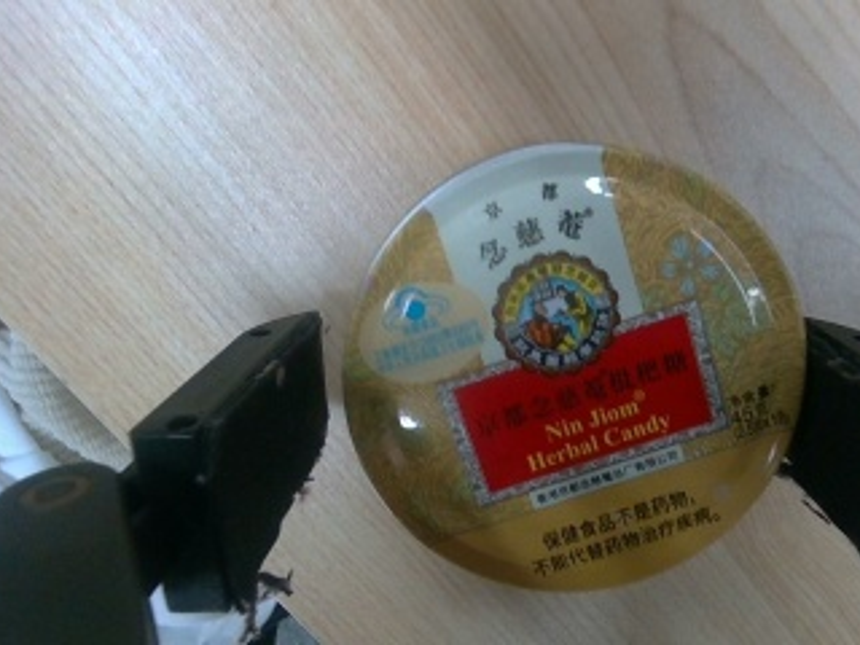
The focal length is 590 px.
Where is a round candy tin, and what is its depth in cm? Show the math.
Pixel: (576, 342)
Edge pixels: (364, 299), (787, 440)
Span in the image = √((787 − 364)² + (440 − 299)²) = 446 px
Physical span ≈ 6.1 cm
Distance from the camera = focal length × physical span / span in the image = 590 × 6.1 / 446 = 8.1 cm
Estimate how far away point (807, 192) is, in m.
0.106
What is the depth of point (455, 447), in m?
0.090
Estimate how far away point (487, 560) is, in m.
0.094
